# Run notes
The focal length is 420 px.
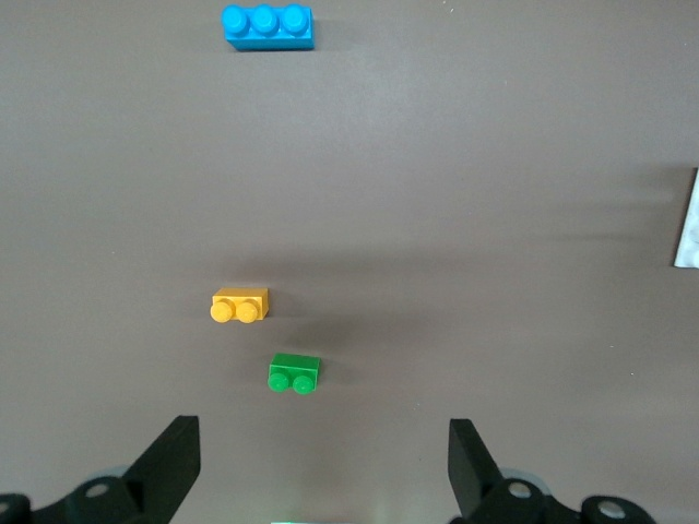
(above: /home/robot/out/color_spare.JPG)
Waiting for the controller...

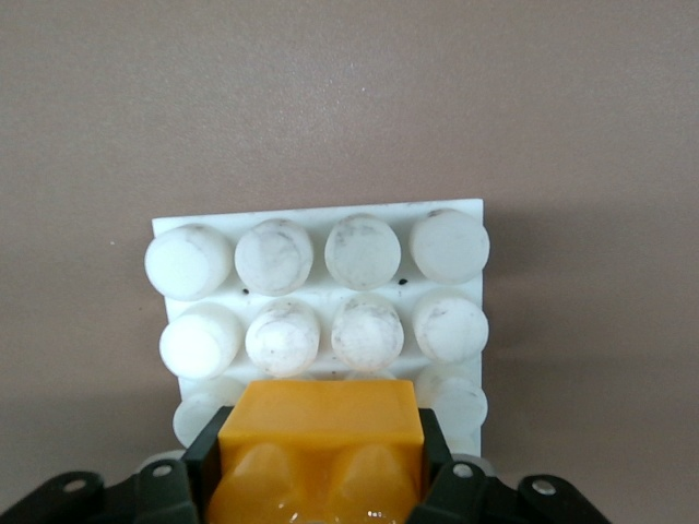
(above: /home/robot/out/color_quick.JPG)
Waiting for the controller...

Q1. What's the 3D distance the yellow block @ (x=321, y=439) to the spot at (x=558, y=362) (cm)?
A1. 11.2

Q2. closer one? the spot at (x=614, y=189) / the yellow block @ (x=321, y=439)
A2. yellow block @ (x=321, y=439)

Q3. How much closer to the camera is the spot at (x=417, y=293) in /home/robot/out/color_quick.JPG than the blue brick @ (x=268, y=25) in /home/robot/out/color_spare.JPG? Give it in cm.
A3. 28.6

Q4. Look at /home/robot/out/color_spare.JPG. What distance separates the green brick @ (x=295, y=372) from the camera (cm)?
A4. 54.4

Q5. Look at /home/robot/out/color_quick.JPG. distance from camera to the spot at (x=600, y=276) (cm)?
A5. 16.8

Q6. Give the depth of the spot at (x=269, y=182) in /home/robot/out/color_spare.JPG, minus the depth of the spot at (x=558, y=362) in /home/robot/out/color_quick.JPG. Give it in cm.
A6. 34.9

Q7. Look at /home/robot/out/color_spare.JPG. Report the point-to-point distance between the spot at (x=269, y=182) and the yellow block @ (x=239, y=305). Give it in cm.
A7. 15.7

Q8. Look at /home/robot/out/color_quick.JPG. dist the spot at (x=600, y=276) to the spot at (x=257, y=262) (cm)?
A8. 13.3

